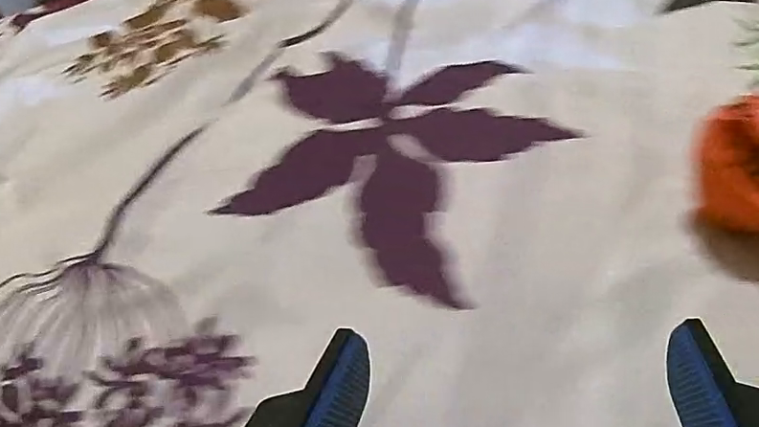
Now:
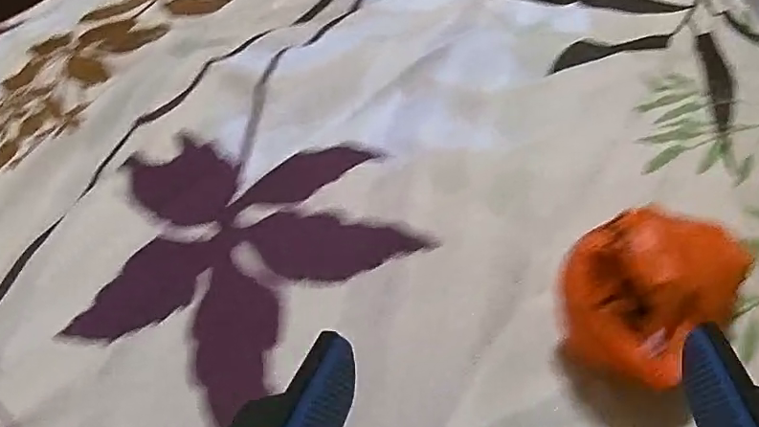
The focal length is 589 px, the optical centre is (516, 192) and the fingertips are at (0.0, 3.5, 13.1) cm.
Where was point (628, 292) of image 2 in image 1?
[752, 155]
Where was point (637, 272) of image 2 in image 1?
out of view
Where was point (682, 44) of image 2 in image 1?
out of view
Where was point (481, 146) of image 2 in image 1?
[606, 65]
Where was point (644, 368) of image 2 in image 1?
out of view
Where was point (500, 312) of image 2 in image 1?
[634, 188]
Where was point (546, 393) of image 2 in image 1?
[678, 249]
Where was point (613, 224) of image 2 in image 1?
[734, 106]
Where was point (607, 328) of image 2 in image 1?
[736, 184]
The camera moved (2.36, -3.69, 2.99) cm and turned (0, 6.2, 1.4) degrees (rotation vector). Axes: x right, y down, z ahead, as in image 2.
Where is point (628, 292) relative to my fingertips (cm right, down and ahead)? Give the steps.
Same point in image 1: (752, 155)
Lens distortion: small
Corrected for the turn = (752, 155) rotated by (0, -6.2, -1.4) degrees = (680, 152)
Shift in y = 152 - 292 = -140 px
Pixels from centre = 152 - 192 = -40 px
Depth = (focal length · move down - pixels from centre · move ahead) / shift = (589 · (-3.69) - (-40) · 2.99) / (-140) = (-2173.41 - (-119.6)) / (-140) = -2053.81 / (-140) = 14.7 cm
Right of the camera = (x - centre x) · depth / focal length = (628 - 516) · 14.7 / 589 = 2.8 cm
Down from the camera = (y - centre y) · depth / focal length = (292 - 192) · 14.7 / 589 = 2.5 cm
From the fingertips = (right, down, depth) - fingertips = (2.8, 2.5, 14.7) - (0.0, 3.5, 13.1) = (2.8, -1.0, 1.6) cm
Between the fingers? no
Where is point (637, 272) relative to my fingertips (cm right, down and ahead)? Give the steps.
Same point in image 1: out of view, so can't triangulate
Depth ≈ 13.7 cm
Right of the camera = (x - centre x) · depth / focal length = (637 - 516) · 13.7 / 589 = 2.8 cm
Down from the camera = (y - centre y) · depth / focal length = (272 - 192) · 13.7 / 589 = 1.9 cm
From the fingertips = (right, down, depth) - fingertips = (2.8, 1.9, 13.7) - (0.0, 3.5, 13.1) = (2.8, -1.6, 0.6) cm
Between the fingers? maybe
